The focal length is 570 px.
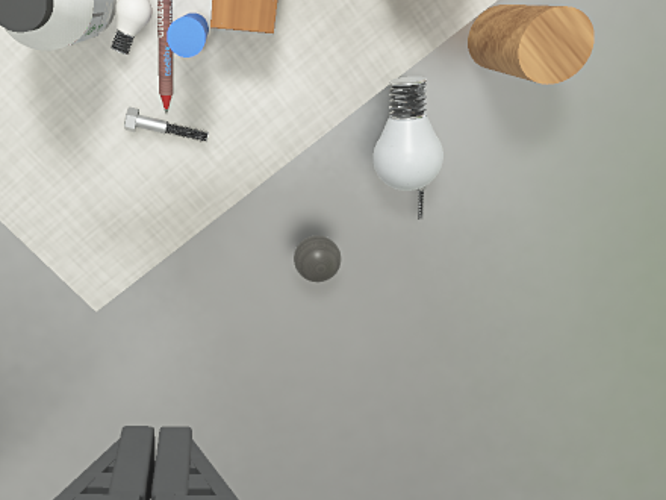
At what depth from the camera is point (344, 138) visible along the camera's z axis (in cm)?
45.0

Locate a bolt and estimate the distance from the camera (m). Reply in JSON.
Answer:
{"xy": [159, 126], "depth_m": 0.404}

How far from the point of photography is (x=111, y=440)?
1.742ft

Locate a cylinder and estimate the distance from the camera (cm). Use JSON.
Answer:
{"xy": [188, 35], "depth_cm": 31.7}

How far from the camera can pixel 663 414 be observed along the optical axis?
24.53 inches

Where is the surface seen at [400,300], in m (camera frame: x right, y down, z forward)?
(0.054, 0.044, 0.520)

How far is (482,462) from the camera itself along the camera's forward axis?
615 millimetres

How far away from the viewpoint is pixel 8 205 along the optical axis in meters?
0.418

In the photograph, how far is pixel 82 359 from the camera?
1.604 feet

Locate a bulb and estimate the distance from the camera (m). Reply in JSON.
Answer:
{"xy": [130, 18], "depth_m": 0.361}

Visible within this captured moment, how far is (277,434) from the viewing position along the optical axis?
0.560 m

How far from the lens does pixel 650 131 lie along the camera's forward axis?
49.4 cm
